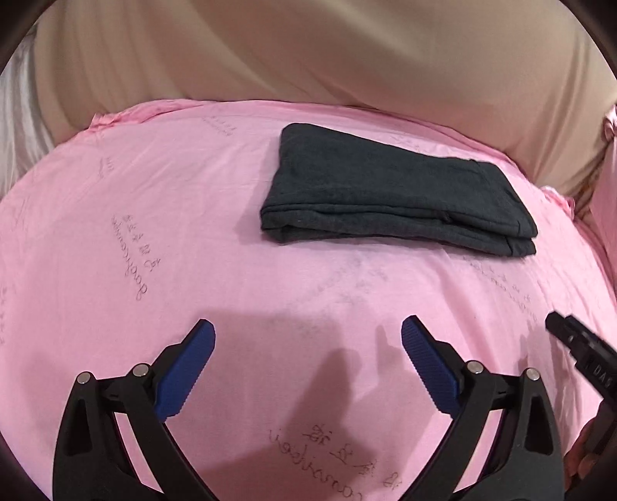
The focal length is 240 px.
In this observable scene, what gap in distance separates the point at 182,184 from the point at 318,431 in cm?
28.2

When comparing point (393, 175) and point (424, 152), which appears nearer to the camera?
point (393, 175)

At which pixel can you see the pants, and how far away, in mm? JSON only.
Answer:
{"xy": [397, 193], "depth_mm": 186}

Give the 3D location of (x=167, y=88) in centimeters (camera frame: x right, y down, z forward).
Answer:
(-31.6, -37.3, 37.6)

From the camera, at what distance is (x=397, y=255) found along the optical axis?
19.2 cm

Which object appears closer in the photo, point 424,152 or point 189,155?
point 189,155

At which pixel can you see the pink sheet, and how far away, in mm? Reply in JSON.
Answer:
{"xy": [116, 270], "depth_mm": 160}

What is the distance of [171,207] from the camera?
0.223m

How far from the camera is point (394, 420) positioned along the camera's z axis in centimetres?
10.5

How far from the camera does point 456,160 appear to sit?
257 mm

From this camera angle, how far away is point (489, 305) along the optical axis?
0.545 ft

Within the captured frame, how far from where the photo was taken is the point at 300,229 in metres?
0.193

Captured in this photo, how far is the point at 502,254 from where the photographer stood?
189mm

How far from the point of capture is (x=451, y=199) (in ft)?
0.631

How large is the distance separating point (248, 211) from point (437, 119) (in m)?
0.428

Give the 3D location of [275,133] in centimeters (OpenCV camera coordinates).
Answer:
(-5.2, -19.9, 36.4)

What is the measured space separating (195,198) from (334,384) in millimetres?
223

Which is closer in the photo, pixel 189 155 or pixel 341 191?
pixel 341 191

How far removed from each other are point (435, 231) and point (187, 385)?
0.202 metres
